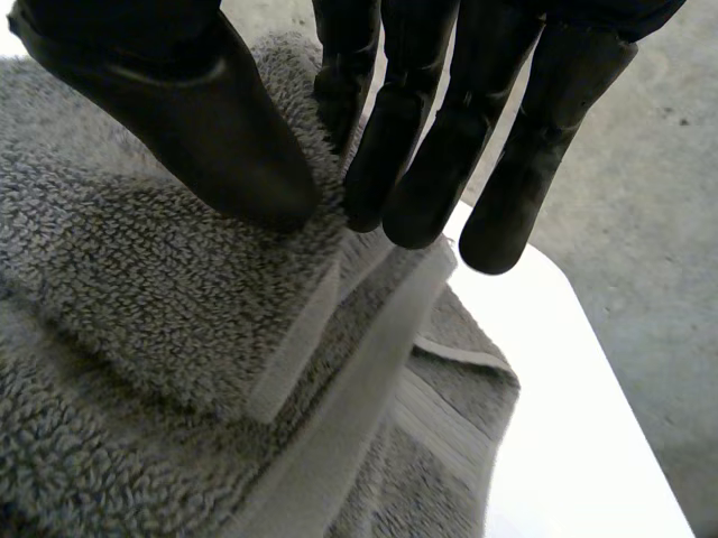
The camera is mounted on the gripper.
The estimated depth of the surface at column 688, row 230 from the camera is 536 mm.
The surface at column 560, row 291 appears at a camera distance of 483 mm.
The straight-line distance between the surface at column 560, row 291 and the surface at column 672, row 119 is 232 mm.
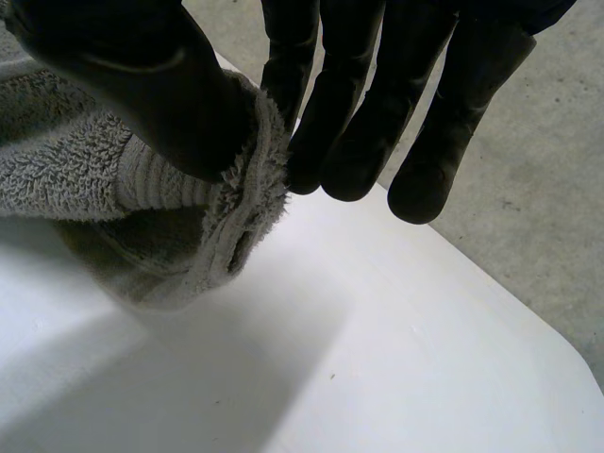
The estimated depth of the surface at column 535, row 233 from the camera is 581 mm.
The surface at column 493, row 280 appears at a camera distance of 602 mm.
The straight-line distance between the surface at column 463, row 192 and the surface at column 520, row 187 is 82 mm.
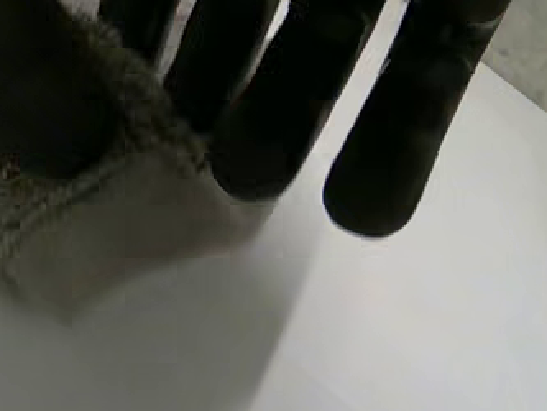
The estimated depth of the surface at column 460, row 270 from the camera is 281 mm.
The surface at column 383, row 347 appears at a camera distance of 224 mm.
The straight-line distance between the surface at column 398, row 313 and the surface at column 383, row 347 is 19 mm.
